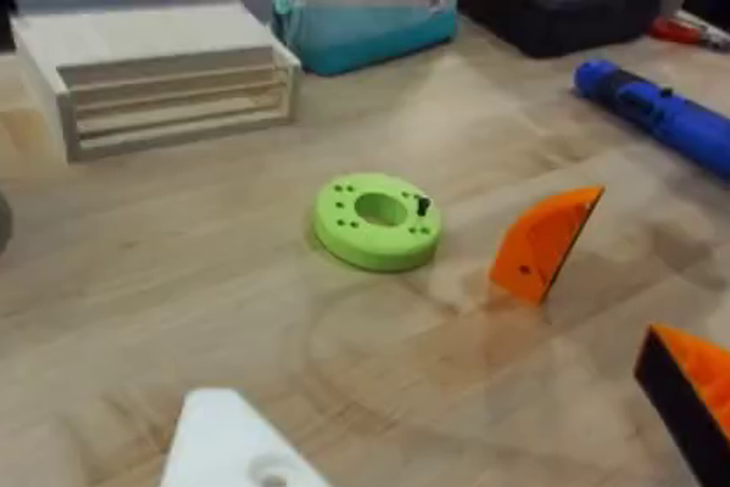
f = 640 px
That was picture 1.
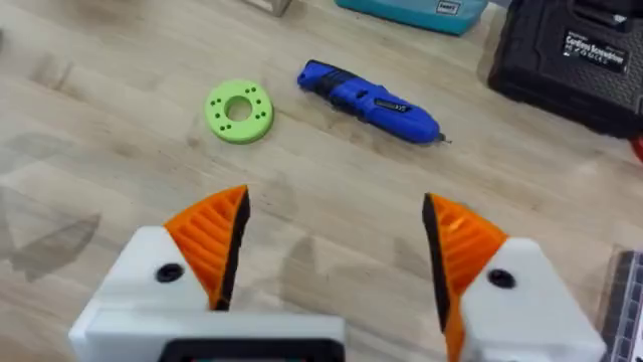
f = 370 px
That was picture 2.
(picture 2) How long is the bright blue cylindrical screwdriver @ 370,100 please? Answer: 221 millimetres
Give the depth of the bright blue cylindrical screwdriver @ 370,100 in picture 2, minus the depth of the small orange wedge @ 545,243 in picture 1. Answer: 94 millimetres
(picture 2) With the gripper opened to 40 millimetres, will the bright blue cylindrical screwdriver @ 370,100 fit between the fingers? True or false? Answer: False
